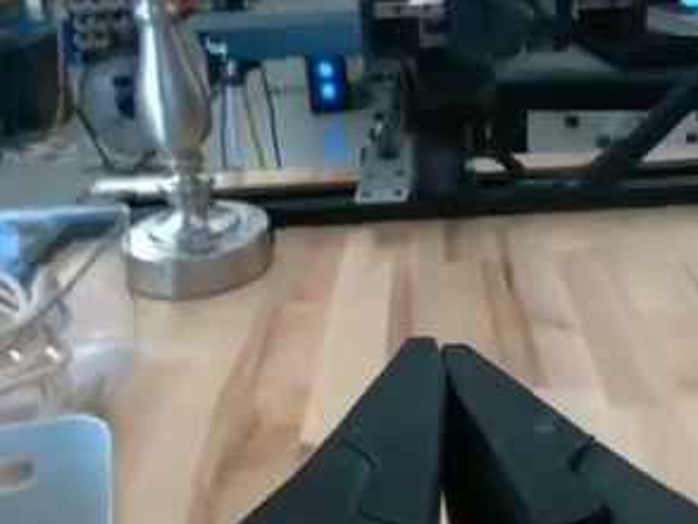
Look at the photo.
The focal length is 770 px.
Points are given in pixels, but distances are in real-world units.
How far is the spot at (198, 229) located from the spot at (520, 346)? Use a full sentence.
The distance separating the spot at (198, 229) and the spot at (520, 346) is roughly 283 mm.

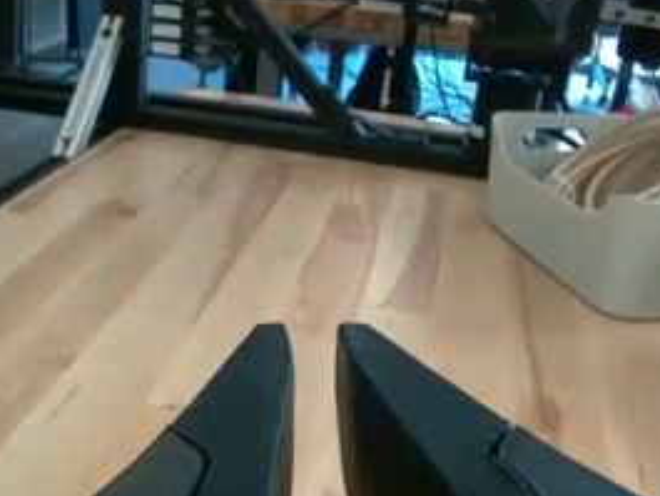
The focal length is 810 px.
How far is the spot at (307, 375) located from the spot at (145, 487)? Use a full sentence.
The distance separating the spot at (307, 375) and the spot at (145, 487) is roughly 362 mm.

